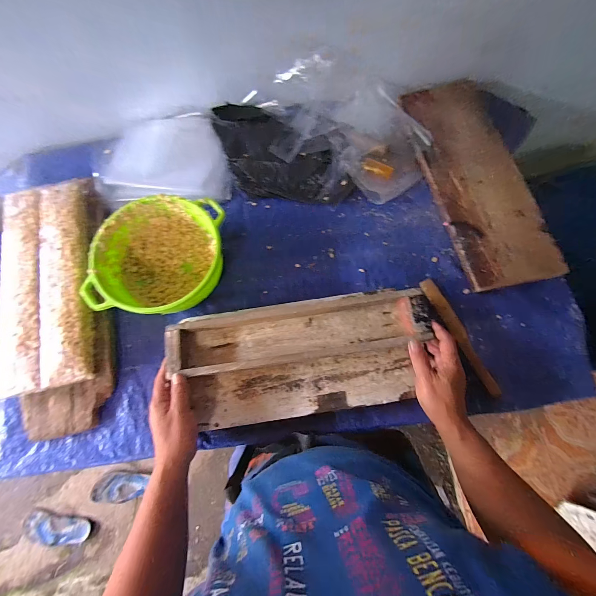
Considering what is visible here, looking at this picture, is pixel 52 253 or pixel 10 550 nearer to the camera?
pixel 52 253

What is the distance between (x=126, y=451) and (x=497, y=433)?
4.560ft

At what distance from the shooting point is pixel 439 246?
0.551 m

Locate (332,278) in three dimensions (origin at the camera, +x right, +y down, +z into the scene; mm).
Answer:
(66, -38, 544)

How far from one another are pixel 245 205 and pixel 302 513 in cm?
52.4

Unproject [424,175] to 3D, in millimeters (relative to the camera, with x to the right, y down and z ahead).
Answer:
(266, -257, 590)

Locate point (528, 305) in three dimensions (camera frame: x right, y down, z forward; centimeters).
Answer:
(40.8, 1.4, 49.9)

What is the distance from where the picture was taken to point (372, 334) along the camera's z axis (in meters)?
0.488

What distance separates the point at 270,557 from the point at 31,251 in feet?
1.952

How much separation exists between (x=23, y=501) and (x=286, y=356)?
160.9 centimetres

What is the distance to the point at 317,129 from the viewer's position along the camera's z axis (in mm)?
605

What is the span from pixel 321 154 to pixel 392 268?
0.286 metres

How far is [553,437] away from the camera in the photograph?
1.183 metres

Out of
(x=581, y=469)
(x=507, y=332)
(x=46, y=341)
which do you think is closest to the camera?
(x=46, y=341)

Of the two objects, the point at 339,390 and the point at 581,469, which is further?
the point at 581,469

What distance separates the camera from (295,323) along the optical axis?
49.2 centimetres

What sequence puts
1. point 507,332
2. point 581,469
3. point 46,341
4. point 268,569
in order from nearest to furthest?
point 268,569 < point 46,341 < point 507,332 < point 581,469

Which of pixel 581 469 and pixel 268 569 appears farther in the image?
pixel 581 469

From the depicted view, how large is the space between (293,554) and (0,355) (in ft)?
1.742

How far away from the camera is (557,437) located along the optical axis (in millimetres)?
1181

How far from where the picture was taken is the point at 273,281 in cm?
54.5

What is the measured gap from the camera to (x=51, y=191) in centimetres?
52.9

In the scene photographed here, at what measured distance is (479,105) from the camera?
0.629 meters
